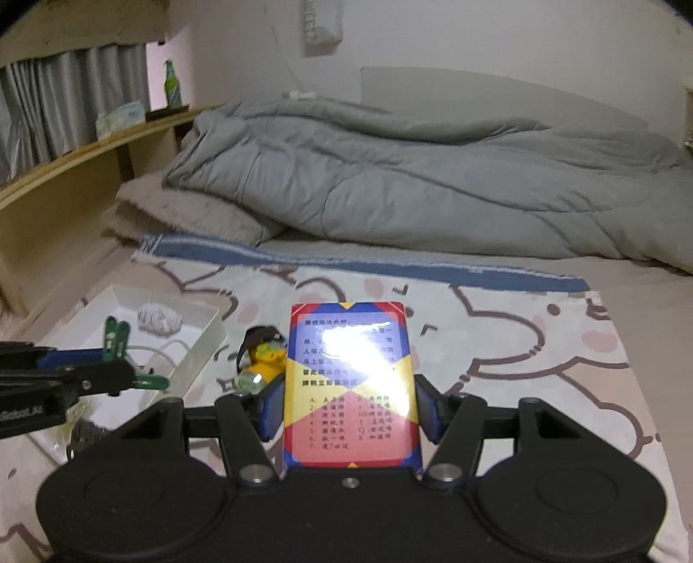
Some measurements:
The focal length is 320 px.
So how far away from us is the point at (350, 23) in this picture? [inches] Around 31.9 inches.
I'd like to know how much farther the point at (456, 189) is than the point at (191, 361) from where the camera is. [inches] Around 10.0 inches.
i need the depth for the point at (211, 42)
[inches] Around 35.3 inches.
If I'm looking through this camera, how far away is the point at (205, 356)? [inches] Around 16.4 inches.
